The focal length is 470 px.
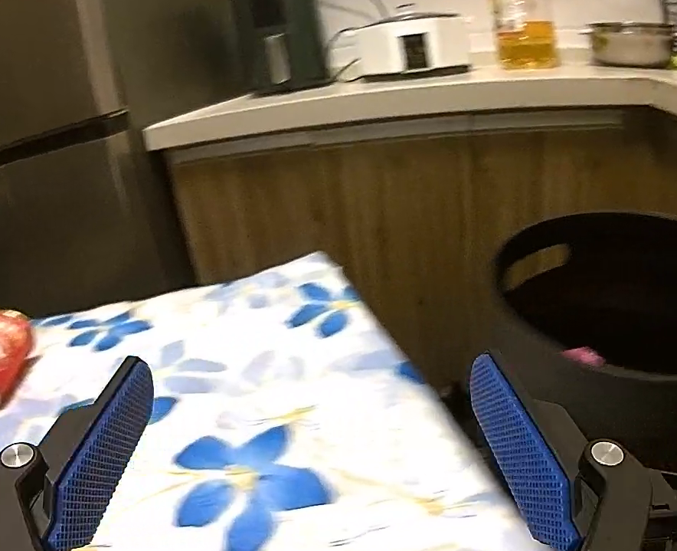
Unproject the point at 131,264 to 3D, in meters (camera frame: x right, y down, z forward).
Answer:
(-0.424, -0.017, 0.893)

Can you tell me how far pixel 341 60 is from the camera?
120.1 centimetres

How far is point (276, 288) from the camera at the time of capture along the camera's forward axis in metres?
0.513

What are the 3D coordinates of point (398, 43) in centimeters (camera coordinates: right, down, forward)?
(13.6, -49.9, 91.9)

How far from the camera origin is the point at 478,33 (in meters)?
1.140

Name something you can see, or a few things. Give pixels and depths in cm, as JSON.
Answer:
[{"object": "dark fridge", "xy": [50, 57], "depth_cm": 70.9}, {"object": "oil bottle", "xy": [523, 8], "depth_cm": 90.7}, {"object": "black trash bin", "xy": [644, 319], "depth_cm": 36.2}, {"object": "wooden counter", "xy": [472, 88], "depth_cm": 71.5}]

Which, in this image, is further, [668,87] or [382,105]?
[382,105]

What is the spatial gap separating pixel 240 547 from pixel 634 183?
85.3 cm

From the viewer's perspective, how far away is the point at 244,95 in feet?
4.265

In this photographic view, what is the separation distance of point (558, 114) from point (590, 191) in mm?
155

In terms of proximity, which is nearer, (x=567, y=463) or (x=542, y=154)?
(x=567, y=463)

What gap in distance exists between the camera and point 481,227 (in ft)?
2.761

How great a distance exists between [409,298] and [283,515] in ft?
2.407

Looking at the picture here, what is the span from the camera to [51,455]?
0.074 metres

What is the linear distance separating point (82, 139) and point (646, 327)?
3.092ft

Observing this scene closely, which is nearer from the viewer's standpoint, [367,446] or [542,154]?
[367,446]

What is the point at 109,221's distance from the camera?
855 mm

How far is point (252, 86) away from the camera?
1106 mm
